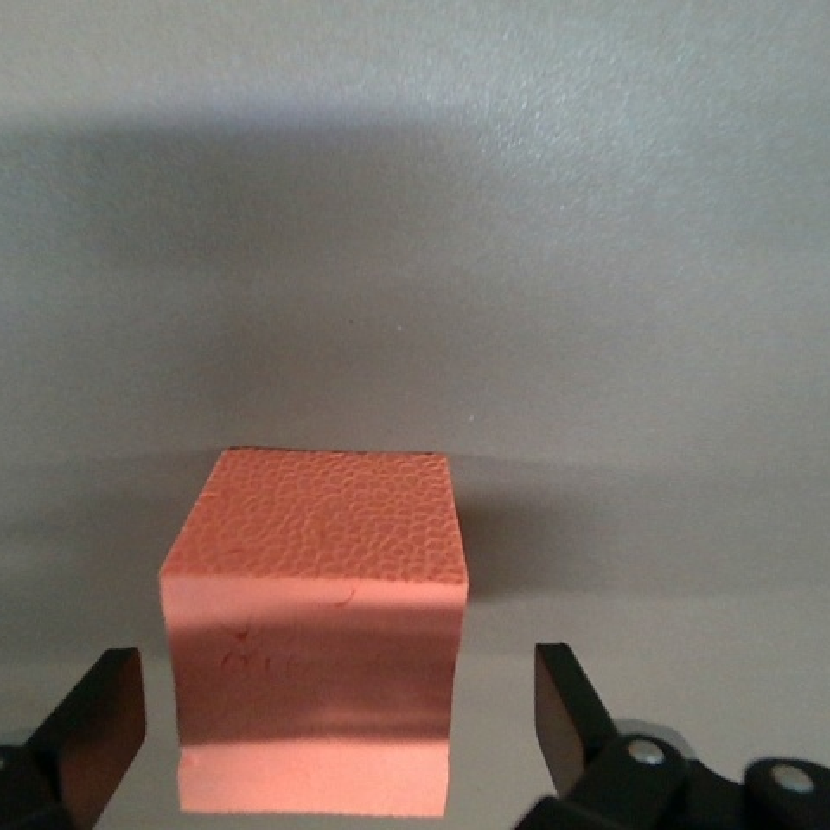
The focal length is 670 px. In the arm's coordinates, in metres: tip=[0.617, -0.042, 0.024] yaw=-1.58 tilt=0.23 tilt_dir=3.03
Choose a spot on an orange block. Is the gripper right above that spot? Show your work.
Orange block: at (317, 626)
Going straight down, the gripper lands at: (340, 661)
Error right in the image ~ -0.002 m
Error up in the image ~ 0.026 m
Image right, in the arm's axes = (cos(yaw), sin(yaw)) = (cos(-1.58), sin(-1.58)) = (-0.009, -1.000)
Image up, in the arm's axes = (-sin(yaw), cos(yaw)) = (1.000, -0.009)
Move = error right * image right + error up * image up = -0.002 * (-0.009, -1.000) + 0.026 * (1.000, -0.009) = (0.026, 0.002) m
Target = tip + move = (0.617, -0.042) + (0.026, 0.002) = (0.643, -0.040) m
Distance to move = sqrt(0.026**2 + 0.002**2) = 0.026 m
Lined up (within 0.02 m)? 0.026 >= 0.02, so no
